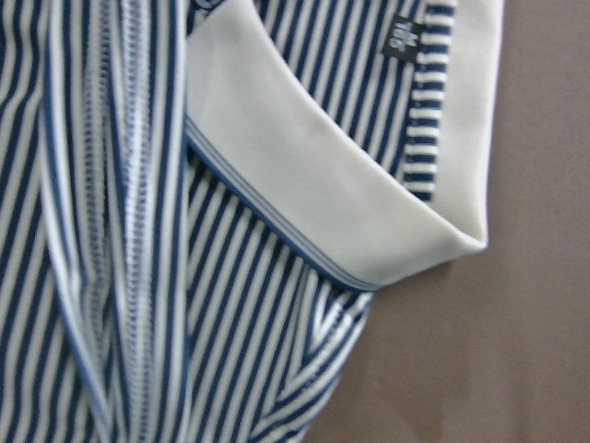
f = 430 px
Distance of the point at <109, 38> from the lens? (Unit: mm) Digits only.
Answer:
145
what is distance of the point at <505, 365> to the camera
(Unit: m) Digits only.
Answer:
0.160
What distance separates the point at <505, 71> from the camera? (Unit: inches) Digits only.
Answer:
6.4
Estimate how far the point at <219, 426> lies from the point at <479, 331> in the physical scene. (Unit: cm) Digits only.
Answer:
10.1
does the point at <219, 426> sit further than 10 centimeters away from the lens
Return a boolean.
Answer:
True
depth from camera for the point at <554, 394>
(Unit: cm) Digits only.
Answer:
16.0
